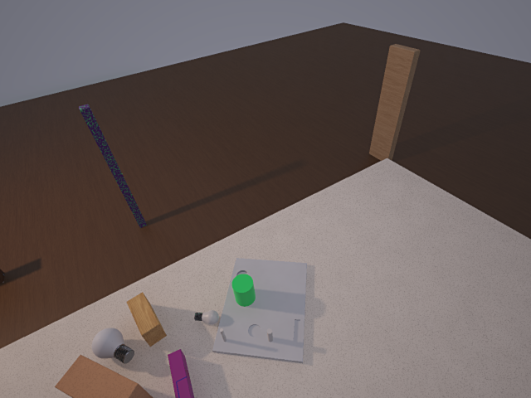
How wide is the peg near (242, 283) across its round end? 1.7 inches.
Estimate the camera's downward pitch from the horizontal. 42°.
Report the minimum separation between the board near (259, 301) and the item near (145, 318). 4.0 inches.
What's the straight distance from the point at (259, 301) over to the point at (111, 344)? 11.4 inches.
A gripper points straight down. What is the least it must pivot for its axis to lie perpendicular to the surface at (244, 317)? 0°.
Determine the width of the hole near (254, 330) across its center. 1.0 inches.
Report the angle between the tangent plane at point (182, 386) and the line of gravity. 89°.
